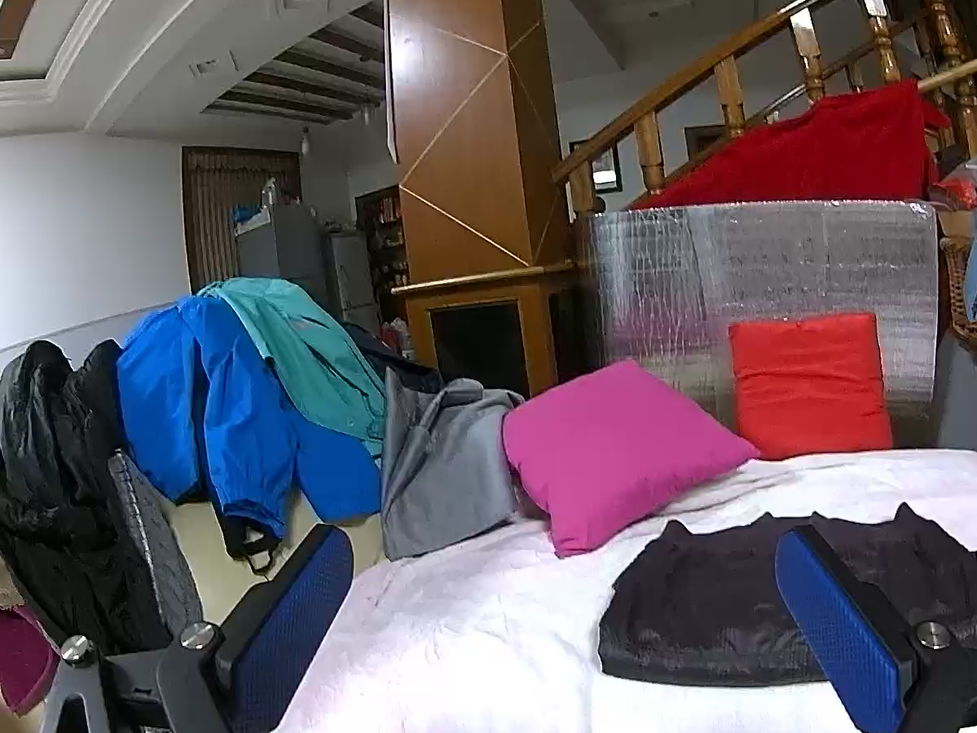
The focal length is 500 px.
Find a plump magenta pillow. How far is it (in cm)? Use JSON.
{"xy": [612, 444], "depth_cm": 84.7}
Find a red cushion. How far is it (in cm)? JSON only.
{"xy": [807, 378], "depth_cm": 109.4}
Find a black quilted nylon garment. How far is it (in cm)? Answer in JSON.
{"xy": [698, 614], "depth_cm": 50.3}
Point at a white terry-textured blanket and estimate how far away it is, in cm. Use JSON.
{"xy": [454, 687], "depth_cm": 50.2}
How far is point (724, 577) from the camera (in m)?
0.56
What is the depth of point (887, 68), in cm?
96.1
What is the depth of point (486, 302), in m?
1.23
